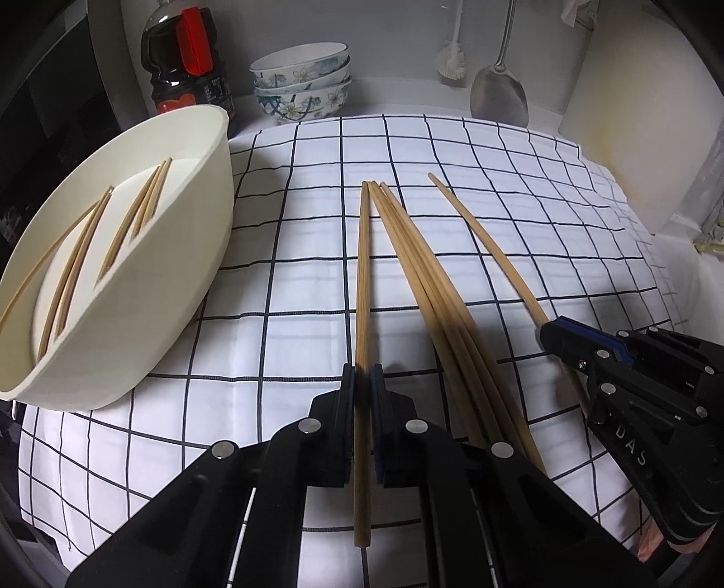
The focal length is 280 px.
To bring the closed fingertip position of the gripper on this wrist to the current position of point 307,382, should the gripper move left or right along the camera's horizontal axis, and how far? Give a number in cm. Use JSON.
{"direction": "left", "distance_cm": 2.8}

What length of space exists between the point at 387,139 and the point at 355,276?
170mm

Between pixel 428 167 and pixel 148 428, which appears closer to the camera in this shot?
pixel 148 428

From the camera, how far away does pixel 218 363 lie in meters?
0.139

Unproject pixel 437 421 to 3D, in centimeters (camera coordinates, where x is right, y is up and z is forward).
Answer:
(3.8, -6.0, 12.7)

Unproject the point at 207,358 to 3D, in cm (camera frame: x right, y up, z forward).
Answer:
(-9.0, -3.2, 14.0)

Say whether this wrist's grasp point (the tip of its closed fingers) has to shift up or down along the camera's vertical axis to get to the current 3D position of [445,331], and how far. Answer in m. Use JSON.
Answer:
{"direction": "up", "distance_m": 0.019}

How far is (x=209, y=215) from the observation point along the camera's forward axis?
129 millimetres

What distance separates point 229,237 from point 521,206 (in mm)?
247

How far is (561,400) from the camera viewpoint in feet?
0.423

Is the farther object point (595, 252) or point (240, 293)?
point (595, 252)

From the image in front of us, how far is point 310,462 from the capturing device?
0.067 metres

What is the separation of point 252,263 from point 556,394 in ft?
0.694

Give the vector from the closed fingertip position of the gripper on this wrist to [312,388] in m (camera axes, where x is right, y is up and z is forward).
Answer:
(-0.025, -0.009, 0.005)

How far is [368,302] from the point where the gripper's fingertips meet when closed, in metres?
0.044

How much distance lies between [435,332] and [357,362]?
0.047 metres

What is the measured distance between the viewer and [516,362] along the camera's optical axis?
0.142 meters

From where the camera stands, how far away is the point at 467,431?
0.121 meters

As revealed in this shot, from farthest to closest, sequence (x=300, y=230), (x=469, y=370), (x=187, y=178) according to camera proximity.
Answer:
(x=300, y=230) > (x=469, y=370) > (x=187, y=178)

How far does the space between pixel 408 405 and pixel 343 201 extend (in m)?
0.166

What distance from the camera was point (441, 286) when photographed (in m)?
0.163

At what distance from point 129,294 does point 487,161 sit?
31.8 cm

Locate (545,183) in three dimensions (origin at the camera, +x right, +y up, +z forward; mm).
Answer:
(205, 133, 240)

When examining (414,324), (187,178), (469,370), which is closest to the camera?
(187,178)

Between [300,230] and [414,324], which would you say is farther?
[300,230]

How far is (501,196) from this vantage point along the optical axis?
22.1 centimetres

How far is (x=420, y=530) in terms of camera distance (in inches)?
3.83
